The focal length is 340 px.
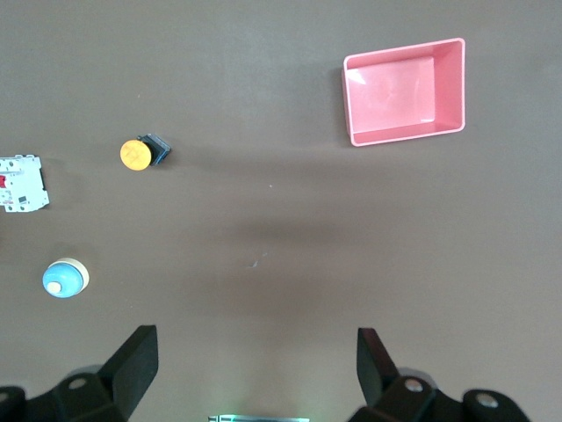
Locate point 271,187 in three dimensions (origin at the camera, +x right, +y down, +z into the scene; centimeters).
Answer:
(-1.8, -3.8, 52.5)

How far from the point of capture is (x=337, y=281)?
0.571 meters

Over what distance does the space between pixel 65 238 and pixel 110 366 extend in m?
0.530

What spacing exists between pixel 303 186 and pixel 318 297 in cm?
19.5

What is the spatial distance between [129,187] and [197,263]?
160 millimetres

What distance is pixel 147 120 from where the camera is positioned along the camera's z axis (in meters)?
0.495

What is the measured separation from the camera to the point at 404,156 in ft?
1.671

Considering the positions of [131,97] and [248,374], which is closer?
[131,97]

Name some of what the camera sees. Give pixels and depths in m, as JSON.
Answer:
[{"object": "pink-red box", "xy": [407, 90], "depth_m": 0.480}]

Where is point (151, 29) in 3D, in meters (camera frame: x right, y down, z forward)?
(-0.180, -0.249, 0.459)

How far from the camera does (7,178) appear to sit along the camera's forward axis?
1.511ft

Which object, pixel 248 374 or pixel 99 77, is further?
pixel 248 374

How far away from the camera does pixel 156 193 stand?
52.9 cm

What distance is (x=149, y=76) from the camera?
1.567 feet

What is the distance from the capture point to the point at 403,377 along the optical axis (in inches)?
4.35

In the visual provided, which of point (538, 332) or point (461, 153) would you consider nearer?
point (461, 153)

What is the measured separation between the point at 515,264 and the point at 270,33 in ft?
1.741

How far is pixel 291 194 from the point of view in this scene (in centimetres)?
52.8
